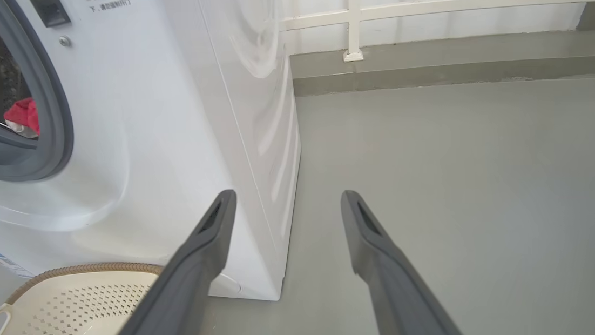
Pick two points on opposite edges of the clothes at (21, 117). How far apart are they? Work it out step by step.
Actual size ≈ 5.0 cm
Edge pixels: (17, 101), (26, 137)
Size in pixels = √((26 − 17)² + (137 − 101)²) = 37 px
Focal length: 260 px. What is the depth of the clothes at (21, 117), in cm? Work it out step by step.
Distance from the camera = focal length × actual size / size in pixels = 260 × 5.0 / 37 = 35.1 cm
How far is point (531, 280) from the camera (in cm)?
39.0
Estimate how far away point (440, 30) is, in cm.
98.0
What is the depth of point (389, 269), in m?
0.070
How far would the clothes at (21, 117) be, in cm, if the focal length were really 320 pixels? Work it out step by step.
Distance from the camera = focal length × actual size / size in pixels = 320 × 5.0 / 37 = 43.2 cm
